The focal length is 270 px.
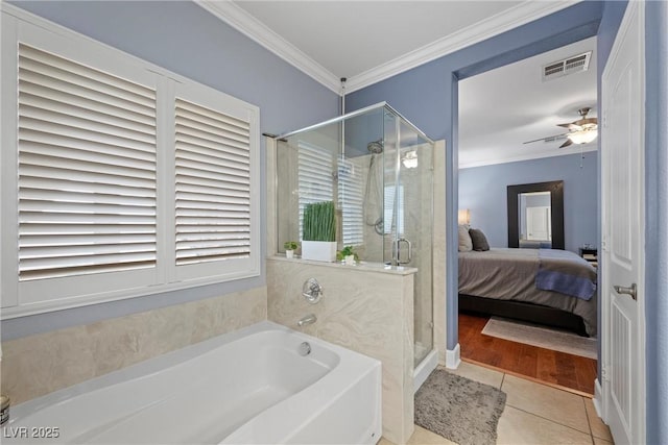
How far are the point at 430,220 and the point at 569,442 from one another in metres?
1.56

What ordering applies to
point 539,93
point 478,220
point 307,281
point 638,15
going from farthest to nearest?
point 478,220, point 539,93, point 307,281, point 638,15

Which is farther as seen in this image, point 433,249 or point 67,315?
point 433,249

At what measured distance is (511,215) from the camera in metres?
5.99

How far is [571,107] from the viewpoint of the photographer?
354 cm

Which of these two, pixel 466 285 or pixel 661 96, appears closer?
pixel 661 96

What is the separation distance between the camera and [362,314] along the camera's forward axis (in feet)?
5.22

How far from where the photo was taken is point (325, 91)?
9.04 feet

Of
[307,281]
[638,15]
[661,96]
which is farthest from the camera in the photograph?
[307,281]

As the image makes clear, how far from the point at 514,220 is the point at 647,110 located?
573cm

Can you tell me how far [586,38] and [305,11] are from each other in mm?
1982

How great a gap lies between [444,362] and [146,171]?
2563 millimetres

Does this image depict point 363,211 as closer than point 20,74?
No

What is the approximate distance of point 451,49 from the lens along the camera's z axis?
226cm

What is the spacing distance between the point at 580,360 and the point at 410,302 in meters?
2.01

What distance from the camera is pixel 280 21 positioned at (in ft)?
6.64

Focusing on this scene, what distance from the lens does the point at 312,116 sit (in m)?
2.60

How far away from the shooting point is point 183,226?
165 cm

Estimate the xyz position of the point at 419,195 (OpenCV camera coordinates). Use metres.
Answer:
(0.70, -0.22, 2.25)

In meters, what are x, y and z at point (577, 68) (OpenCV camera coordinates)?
(2.28, -1.44, 2.54)

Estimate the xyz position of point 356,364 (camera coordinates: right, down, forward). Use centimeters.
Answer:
(12, 77, 147)

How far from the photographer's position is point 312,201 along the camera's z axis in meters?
2.08

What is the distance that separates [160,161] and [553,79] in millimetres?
3702
